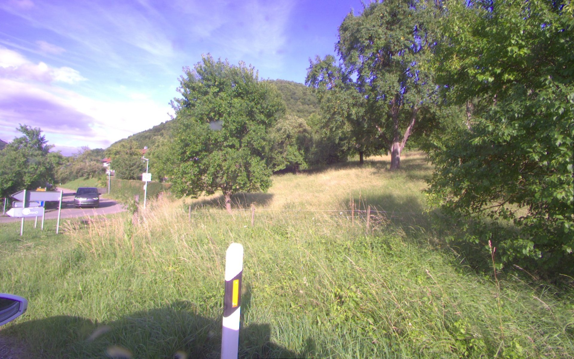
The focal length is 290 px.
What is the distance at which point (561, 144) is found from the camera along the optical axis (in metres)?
2.93

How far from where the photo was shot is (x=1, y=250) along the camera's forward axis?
22.8 feet

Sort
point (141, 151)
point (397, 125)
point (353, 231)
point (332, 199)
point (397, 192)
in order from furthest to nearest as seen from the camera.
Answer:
point (141, 151), point (397, 125), point (332, 199), point (397, 192), point (353, 231)

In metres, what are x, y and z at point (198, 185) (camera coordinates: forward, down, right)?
(15.37, 0.01, -4.65)

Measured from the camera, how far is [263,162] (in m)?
14.4

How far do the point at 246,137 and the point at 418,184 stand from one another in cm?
995

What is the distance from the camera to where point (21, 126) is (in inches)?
908

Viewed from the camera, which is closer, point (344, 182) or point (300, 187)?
point (344, 182)

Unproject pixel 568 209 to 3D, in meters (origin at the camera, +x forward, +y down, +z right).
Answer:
(4.04, 0.33, 3.86)

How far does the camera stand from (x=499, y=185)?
428 centimetres

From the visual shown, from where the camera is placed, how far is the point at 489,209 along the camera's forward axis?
5.26 m

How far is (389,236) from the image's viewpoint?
624cm

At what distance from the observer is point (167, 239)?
7636mm

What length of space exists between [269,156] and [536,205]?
12692 millimetres

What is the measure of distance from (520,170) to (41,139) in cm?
3102

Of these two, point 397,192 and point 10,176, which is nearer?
point 397,192

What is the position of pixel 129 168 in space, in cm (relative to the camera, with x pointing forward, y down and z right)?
(4669, -249, -2512)

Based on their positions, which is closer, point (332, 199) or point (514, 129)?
point (514, 129)

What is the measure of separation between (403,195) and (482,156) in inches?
423

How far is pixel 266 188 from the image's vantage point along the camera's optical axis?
14053 mm

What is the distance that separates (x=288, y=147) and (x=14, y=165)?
83.0 feet

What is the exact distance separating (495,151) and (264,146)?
10139 millimetres

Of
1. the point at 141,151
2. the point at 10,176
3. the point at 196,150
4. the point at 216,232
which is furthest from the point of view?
the point at 141,151
